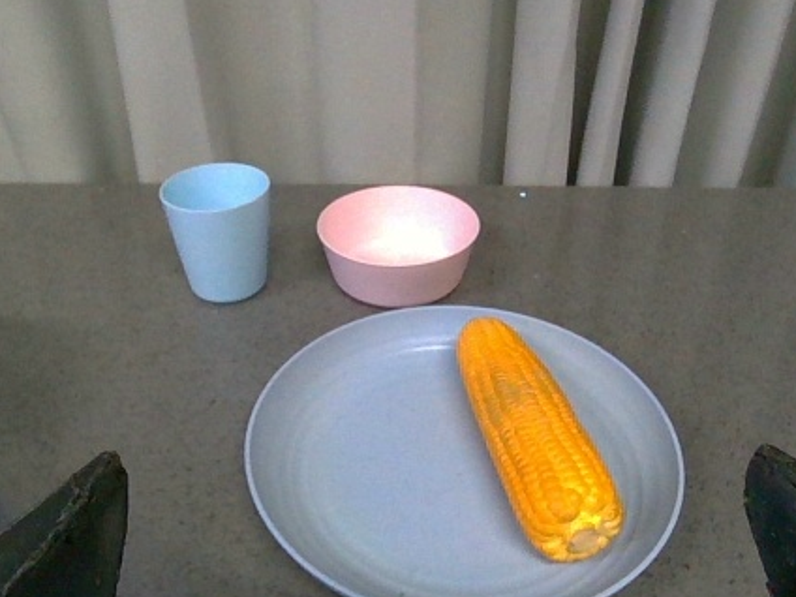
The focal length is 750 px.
[INFO] finger-to-corn gap: 0.257 metres.
[INFO] left-right and up-down from the gripper's centerline to the plate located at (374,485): Left 0.007 metres and down 0.213 metres.
[INFO] the plate depth from viewpoint: 0.396 metres.
